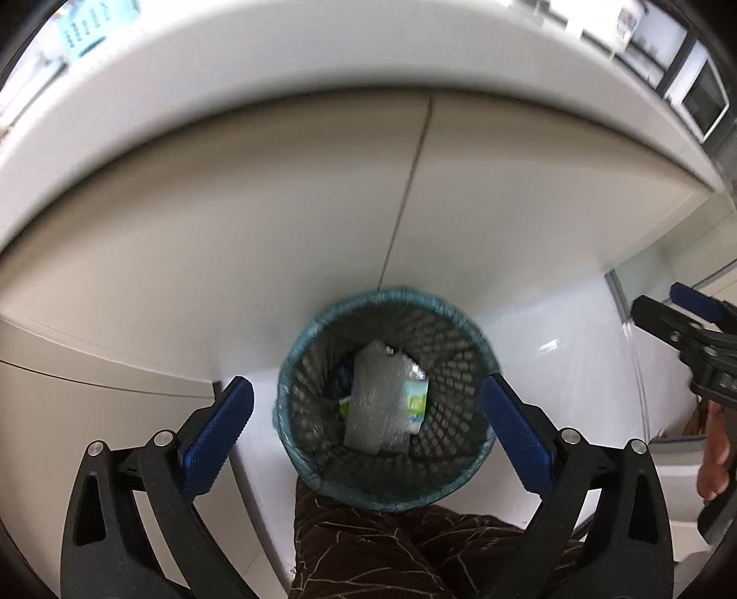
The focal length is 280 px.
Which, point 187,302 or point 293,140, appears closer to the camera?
point 293,140

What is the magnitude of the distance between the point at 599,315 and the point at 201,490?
46.75 inches

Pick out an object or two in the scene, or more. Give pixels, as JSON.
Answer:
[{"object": "green-white carton", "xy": [417, 403]}, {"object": "teal-rimmed mesh bin", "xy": [382, 322]}]

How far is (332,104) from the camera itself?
0.320ft

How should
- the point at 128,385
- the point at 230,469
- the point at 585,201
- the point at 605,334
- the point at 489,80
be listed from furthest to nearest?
the point at 605,334
the point at 230,469
the point at 128,385
the point at 585,201
the point at 489,80

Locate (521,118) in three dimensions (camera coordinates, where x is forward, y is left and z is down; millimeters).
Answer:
(119, -89, -106)

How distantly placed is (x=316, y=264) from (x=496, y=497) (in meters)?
0.950

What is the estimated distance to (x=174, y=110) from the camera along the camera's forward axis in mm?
65

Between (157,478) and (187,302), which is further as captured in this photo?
(187,302)

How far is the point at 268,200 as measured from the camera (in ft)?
0.500

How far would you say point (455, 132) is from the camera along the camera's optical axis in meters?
0.131

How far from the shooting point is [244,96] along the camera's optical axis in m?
0.074

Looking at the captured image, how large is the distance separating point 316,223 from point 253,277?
8.5 centimetres

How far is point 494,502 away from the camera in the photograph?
0.702 meters

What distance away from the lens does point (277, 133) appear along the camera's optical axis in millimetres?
105

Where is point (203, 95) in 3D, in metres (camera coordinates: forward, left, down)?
(0.065, 0.055, -0.071)

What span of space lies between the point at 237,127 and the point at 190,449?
0.119 meters

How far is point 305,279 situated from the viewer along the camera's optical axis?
0.271 meters
